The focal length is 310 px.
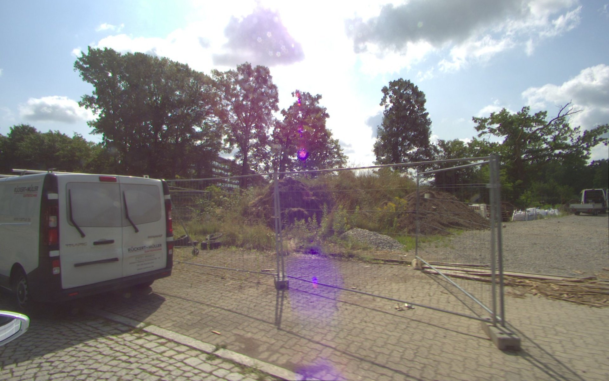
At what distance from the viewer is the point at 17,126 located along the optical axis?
254ft

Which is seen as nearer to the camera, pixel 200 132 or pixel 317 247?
pixel 317 247

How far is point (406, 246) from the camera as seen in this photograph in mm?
9282

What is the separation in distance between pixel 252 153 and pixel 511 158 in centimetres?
4509

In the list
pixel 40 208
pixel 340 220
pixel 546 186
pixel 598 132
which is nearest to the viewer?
pixel 40 208

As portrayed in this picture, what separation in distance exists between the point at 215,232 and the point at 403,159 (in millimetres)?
47167

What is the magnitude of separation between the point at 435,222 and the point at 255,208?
8662 mm

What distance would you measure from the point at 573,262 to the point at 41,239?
1038 centimetres

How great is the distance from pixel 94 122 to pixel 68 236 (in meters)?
70.2

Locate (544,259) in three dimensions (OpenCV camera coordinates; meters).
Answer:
(5.98, 1.52, 7.76)

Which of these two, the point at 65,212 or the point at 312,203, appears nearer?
the point at 65,212

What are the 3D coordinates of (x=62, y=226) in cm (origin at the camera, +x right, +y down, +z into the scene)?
(-318, 38, 407)

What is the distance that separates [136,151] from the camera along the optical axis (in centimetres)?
5418

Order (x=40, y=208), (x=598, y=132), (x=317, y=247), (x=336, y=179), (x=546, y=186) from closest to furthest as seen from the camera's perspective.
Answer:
(x=40, y=208) < (x=317, y=247) < (x=336, y=179) < (x=598, y=132) < (x=546, y=186)

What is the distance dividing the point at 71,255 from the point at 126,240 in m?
0.72

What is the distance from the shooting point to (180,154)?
5630 cm

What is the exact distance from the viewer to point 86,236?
4.24m

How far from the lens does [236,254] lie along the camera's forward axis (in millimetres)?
8858

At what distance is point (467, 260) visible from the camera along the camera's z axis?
7.63 metres

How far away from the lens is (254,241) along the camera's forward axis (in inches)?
380

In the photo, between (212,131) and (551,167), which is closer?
(551,167)

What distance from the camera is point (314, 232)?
32.5 ft

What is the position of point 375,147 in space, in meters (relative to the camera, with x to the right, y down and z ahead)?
(12.35, -8.24, 54.78)
